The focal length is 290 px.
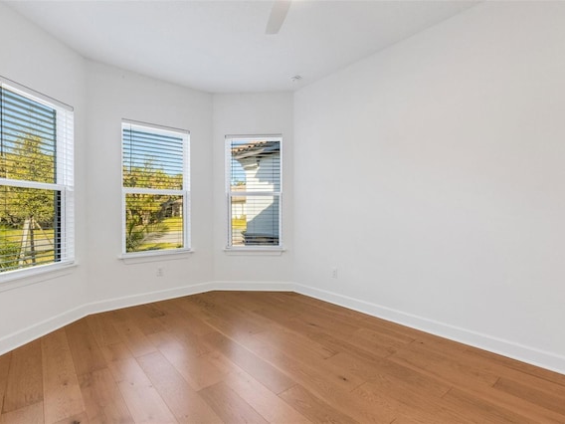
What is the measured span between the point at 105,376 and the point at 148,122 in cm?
282

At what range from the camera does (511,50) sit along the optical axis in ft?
7.30

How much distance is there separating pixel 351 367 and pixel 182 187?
9.95ft

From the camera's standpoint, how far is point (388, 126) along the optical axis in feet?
10.0

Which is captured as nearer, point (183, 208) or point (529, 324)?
point (529, 324)

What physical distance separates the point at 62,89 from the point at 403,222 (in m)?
3.69

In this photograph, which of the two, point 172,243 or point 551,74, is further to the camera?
point 172,243

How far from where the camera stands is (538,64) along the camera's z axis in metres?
2.11

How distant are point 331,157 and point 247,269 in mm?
1937

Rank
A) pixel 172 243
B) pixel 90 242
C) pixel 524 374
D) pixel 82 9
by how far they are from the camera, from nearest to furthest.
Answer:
pixel 524 374 → pixel 82 9 → pixel 90 242 → pixel 172 243

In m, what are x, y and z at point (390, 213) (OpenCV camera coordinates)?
(1.13, 0.01, 3.04)

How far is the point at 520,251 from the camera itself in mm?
2208

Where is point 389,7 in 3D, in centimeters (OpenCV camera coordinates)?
(89, -169, 240)

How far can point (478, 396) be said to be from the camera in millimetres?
1792

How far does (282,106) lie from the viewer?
4125mm

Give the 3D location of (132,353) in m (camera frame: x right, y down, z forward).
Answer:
(-1.20, 1.14, 2.38)

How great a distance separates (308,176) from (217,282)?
1.98 metres

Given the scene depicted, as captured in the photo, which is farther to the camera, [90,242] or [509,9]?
[90,242]

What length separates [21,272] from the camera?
259 cm

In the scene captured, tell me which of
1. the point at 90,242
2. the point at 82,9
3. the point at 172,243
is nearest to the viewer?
the point at 82,9

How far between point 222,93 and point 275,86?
31.0 inches

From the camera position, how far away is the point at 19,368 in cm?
217

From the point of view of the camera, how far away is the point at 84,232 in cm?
325
